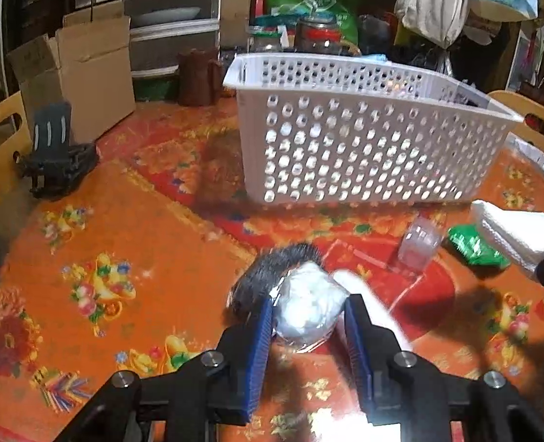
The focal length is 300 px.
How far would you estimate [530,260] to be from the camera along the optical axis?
127 mm

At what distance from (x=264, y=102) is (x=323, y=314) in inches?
6.43

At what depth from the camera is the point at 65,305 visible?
0.650 ft

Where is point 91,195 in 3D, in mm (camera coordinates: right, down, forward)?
(-220, -31, 318)

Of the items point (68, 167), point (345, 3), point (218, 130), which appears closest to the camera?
point (68, 167)

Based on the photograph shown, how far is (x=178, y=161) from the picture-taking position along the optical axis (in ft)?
1.242

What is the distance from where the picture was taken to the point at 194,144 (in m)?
0.415

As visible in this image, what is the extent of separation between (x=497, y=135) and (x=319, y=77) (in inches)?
9.89

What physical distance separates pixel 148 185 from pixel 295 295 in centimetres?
27.8

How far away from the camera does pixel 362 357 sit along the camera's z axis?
0.076 m

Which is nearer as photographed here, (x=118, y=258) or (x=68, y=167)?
(x=118, y=258)

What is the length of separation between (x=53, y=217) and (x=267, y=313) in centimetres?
31.5

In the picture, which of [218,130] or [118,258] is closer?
[118,258]

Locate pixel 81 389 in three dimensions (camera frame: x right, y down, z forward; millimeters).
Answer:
(-131, 110, 147)

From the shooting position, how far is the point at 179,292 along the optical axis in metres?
0.217

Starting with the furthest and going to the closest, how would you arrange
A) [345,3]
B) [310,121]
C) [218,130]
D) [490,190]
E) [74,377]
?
[345,3] > [218,130] > [490,190] > [310,121] > [74,377]

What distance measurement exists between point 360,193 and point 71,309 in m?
0.279

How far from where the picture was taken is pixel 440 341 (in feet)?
0.585

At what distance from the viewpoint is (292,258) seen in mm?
188

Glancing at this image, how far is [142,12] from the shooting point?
1.675 feet

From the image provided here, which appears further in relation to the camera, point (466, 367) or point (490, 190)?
point (490, 190)

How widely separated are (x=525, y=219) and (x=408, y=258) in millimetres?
104

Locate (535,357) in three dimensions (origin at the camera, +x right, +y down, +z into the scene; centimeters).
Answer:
(20.6, 11.1, 15.1)
